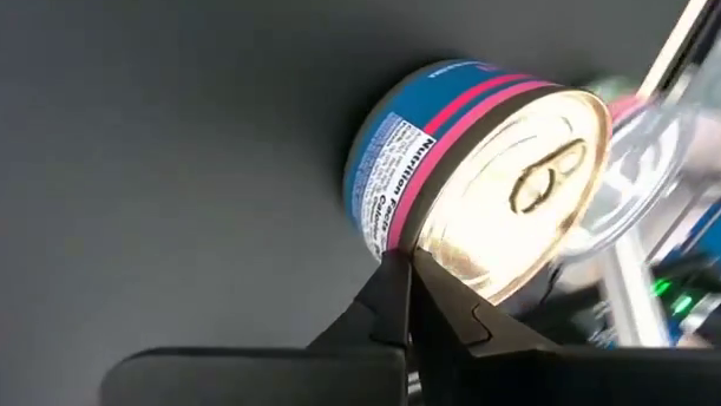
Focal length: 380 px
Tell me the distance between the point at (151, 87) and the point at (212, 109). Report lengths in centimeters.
1.5 centimeters
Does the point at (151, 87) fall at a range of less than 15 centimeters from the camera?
Yes
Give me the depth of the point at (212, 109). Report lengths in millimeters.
104 millimeters
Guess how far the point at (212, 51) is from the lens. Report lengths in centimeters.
9.6 centimeters
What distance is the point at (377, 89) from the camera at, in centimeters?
12.4 centimeters
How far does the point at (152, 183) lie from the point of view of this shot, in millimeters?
108 millimeters
